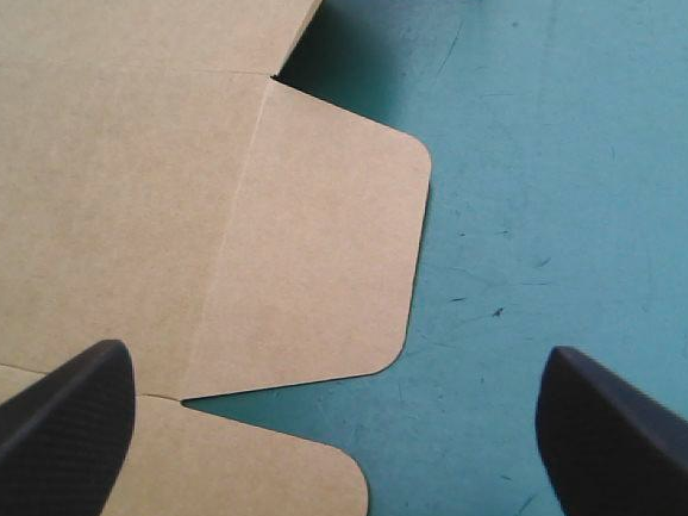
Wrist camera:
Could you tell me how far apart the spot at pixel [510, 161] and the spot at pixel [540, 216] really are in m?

~0.035 meters

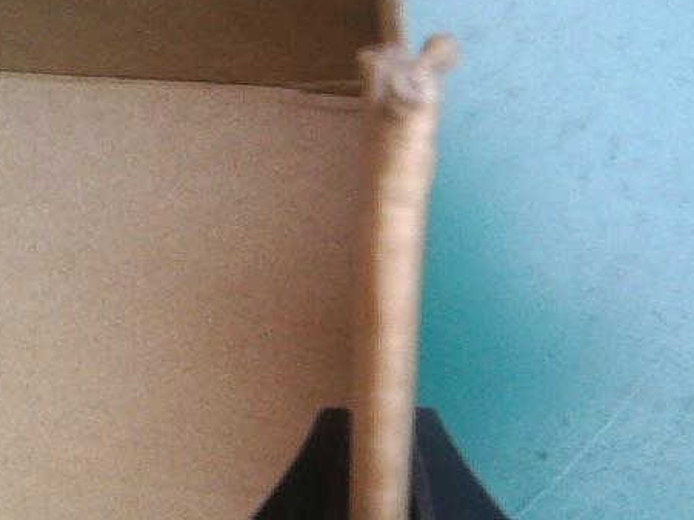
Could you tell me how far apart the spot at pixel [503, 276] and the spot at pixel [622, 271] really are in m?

~0.026 meters

